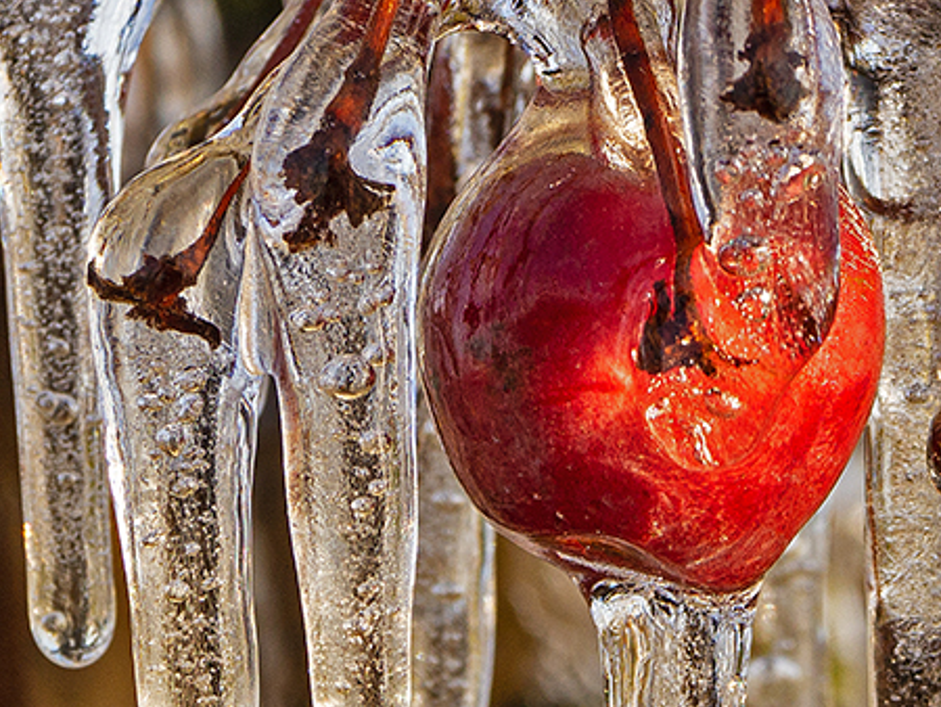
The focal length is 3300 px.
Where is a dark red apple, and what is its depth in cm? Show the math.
Location: (597, 394)
Edge pixels: (446, 226), (812, 509)
Size in pixels = √((812 − 446)² + (509 − 226)²) = 463 px
Real size ≈ 1.9 cm
Distance from the camera = focal length × real size ÷ size in pixels = 3300 × 1.9 ÷ 463 = 13.5 cm
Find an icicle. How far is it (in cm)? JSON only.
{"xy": [63, 97], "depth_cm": 15.4}
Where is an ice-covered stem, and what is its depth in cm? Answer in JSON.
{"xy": [360, 298], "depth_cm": 13.5}
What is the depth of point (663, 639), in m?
0.14
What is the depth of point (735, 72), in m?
0.13
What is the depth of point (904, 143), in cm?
14.6
